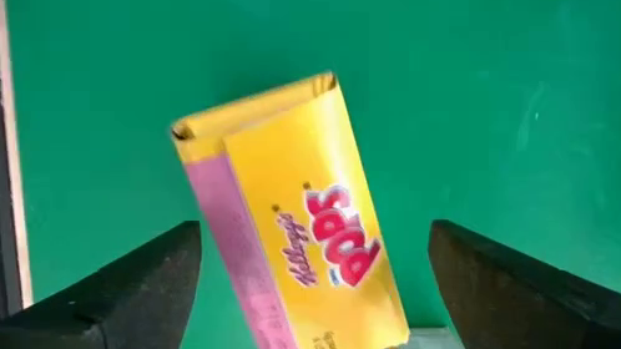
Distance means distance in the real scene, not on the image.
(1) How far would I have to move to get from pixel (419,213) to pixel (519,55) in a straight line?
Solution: 10.1 cm
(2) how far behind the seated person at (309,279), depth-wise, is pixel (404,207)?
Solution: I don't see the seated person anywhere in the frame.
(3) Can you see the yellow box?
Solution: Yes
